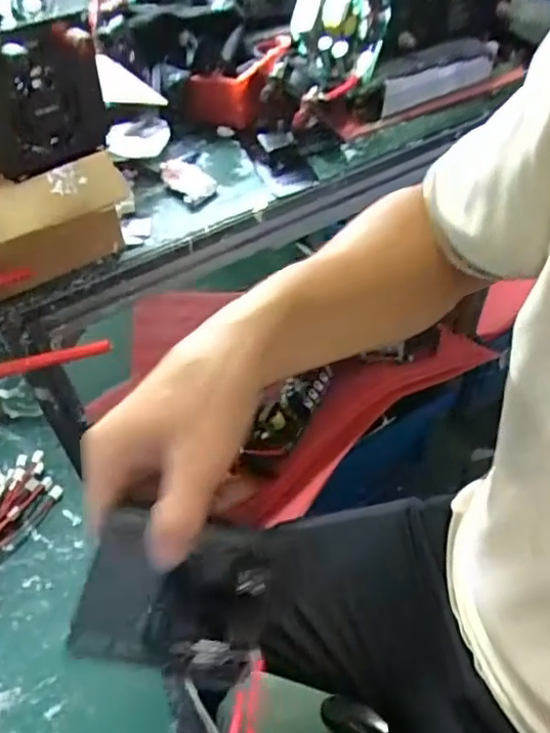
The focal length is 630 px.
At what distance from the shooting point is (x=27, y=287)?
607 millimetres

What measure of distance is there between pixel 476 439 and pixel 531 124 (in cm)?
111.8

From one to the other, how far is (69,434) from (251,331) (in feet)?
1.558

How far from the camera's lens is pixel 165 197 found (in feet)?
2.290

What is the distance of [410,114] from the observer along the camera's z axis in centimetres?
76.2

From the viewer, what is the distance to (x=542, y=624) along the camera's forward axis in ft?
1.250

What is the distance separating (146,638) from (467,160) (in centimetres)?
32.6

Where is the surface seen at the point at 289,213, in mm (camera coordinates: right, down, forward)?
(16, -167, 709)

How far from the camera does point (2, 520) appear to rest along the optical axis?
44.2cm

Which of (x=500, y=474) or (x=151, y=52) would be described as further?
(x=151, y=52)

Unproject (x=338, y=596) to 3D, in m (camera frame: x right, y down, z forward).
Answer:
(0.061, 0.223, 0.596)

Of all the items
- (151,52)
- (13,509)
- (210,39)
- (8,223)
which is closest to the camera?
(13,509)

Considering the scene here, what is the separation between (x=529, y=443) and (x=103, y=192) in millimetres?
392

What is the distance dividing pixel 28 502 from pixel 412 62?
2.056 ft

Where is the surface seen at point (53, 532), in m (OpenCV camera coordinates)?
(-0.158, 0.119, 0.445)

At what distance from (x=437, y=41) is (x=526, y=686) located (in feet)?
2.235

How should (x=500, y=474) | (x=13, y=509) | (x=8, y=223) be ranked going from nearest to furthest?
(x=500, y=474) → (x=13, y=509) → (x=8, y=223)

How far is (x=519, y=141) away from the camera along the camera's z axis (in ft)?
1.055

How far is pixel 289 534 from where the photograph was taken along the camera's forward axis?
0.631 m

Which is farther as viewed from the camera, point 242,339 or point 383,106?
point 383,106

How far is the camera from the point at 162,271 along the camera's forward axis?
0.670 metres

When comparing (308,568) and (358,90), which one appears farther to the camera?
(358,90)

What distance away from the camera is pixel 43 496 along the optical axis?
462mm
